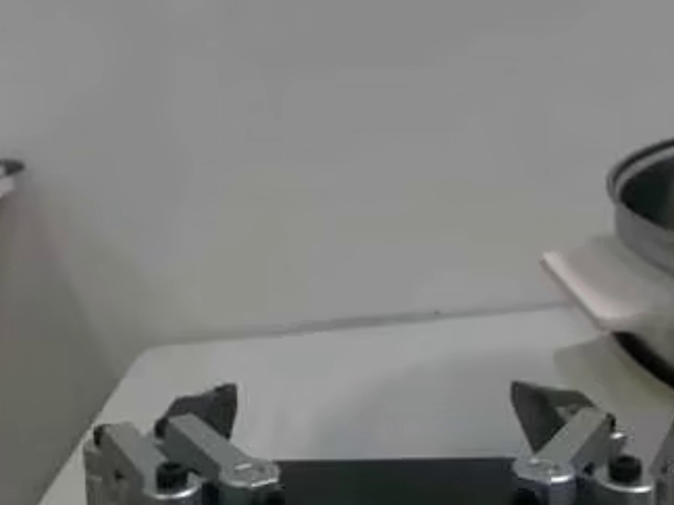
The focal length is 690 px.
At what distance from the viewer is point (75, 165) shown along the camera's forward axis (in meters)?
0.709

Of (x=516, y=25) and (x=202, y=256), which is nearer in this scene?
(x=516, y=25)

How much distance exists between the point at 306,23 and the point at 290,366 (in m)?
0.330

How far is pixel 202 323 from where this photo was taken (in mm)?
754

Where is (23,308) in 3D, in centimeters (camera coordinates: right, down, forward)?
(-34.9, 6.2, 76.3)

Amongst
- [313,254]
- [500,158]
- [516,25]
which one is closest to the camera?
[516,25]

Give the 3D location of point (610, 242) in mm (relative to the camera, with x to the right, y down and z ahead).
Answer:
(140, -5, 349)

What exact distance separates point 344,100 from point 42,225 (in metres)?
0.350

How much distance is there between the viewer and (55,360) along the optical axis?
30.78 inches

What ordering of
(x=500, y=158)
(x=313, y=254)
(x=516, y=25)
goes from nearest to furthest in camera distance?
1. (x=516, y=25)
2. (x=500, y=158)
3. (x=313, y=254)

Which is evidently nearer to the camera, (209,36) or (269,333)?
(209,36)

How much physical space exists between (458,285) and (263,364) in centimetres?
21.8

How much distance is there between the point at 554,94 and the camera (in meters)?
0.646

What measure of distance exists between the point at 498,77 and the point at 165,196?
0.356m

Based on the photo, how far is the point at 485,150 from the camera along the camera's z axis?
671 millimetres

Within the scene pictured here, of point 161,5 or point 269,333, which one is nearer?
point 161,5

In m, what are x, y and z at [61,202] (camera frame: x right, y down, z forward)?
(-0.292, -0.053, 0.722)

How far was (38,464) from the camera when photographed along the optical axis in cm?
82.8

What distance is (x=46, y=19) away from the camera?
2.174ft

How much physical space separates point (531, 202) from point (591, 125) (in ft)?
0.306

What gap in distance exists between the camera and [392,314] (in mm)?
736

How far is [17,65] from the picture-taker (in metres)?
0.680

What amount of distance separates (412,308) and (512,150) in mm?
195
